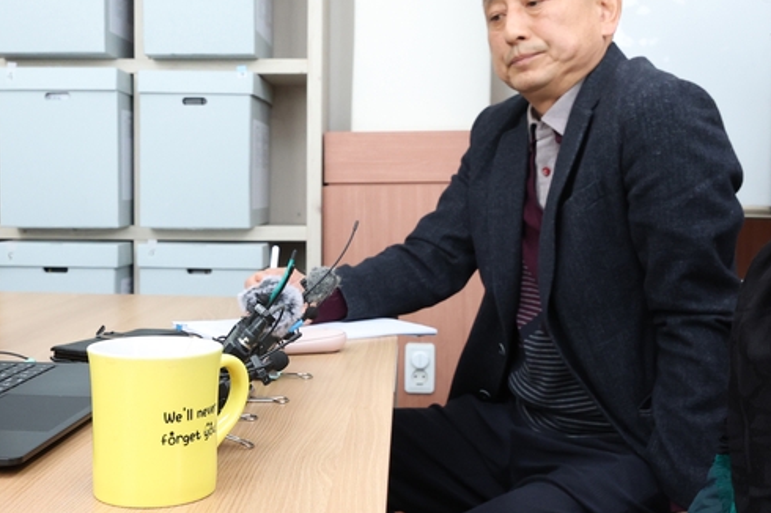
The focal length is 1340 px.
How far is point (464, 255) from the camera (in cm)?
182.3
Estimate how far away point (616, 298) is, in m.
1.549
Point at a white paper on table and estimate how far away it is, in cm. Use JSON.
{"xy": [348, 328], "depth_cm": 155.0}
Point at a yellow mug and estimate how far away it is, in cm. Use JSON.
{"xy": [159, 419], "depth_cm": 84.7}
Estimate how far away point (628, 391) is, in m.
1.533
